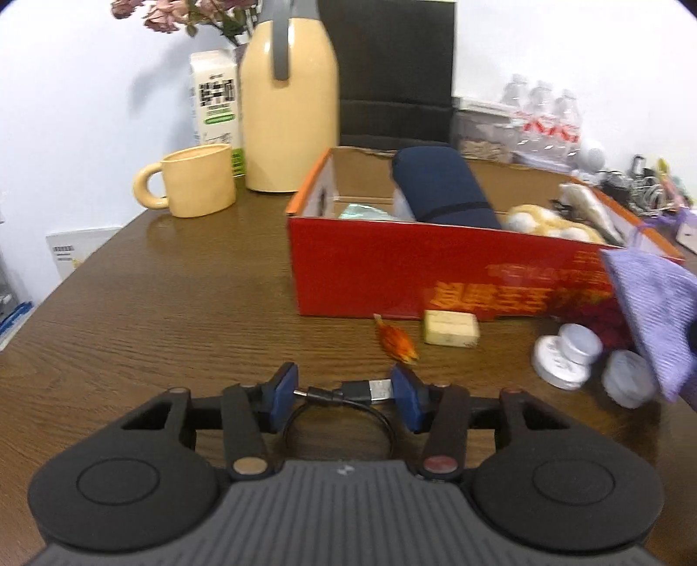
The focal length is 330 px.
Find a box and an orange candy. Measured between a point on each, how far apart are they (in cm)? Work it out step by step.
Box: pixel (392, 270), depth ≈ 18.5 cm
Orange candy: pixel (397, 342), depth ≈ 17.9 cm
Difference in the image plane ≈ 4.0 cm
Depth difference = 18.5 − 17.9 = 0.6 cm
Distance = √(difference in the image plane² + depth difference²) = √(4.0² + 0.6²) = 4.0 cm
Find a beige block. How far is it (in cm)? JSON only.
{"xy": [451, 329], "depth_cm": 18.6}
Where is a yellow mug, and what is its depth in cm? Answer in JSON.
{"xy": [196, 181], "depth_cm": 34.0}
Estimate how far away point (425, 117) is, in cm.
47.2
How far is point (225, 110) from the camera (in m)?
0.44
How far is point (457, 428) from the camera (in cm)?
7.5
